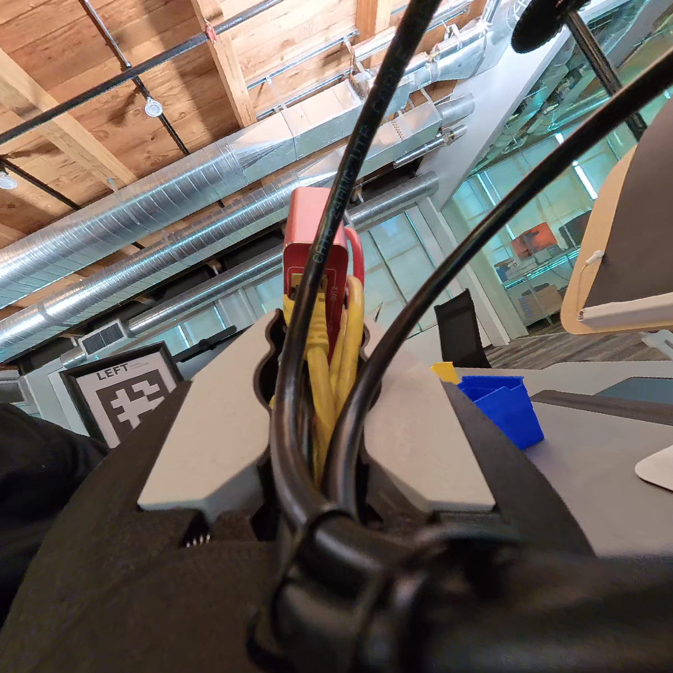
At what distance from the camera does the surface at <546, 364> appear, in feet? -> 10.8 feet from the camera.
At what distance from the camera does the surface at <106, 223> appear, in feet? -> 8.7 feet from the camera.
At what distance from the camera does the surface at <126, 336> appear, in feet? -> 15.0 feet from the camera.
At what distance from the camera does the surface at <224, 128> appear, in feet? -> 10.3 feet from the camera.
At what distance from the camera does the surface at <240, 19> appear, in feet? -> 6.4 feet from the camera.
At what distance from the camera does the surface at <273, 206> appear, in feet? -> 11.5 feet from the camera.
